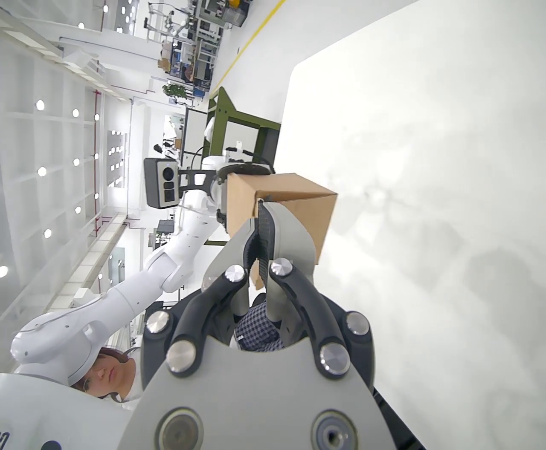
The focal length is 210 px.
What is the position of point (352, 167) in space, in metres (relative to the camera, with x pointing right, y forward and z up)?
(0.165, 0.380, 0.091)

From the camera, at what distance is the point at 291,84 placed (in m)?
0.582

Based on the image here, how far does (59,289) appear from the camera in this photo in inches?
169.74

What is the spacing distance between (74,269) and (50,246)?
36.30 inches

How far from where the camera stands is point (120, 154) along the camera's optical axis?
541.7 cm

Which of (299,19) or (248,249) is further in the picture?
(299,19)

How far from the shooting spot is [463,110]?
22.1 cm

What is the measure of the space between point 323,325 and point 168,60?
5.148m

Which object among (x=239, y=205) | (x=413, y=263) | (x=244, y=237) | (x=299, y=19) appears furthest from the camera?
(x=299, y=19)

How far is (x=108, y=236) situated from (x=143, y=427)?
22.113 feet

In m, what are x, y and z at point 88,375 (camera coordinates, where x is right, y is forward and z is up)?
(-0.554, 0.586, -0.505)

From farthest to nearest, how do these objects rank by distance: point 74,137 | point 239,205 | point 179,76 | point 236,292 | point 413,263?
point 74,137
point 179,76
point 413,263
point 239,205
point 236,292

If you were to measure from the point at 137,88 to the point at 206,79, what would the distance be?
2.404m

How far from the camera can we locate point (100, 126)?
509.3cm

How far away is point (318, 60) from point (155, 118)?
5.990 meters

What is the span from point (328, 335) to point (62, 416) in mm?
381

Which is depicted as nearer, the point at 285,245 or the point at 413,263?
the point at 285,245

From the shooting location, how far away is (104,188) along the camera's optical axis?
5.441 metres

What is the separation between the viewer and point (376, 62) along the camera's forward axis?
33.2 cm

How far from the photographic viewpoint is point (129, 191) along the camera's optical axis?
551.7 cm

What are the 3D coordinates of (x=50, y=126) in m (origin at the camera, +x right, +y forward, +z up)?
(-4.366, 3.822, 1.815)

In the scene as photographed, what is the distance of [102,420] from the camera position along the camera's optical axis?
0.244 meters

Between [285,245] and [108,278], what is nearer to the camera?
[285,245]
